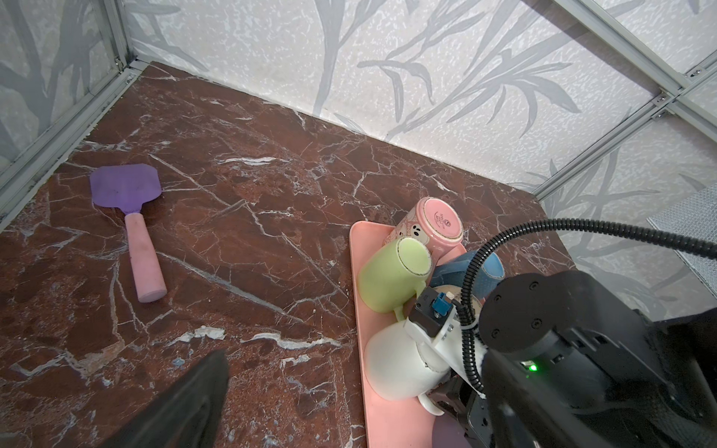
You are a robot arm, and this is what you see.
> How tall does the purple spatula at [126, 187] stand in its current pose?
It's 2.8 cm tall.
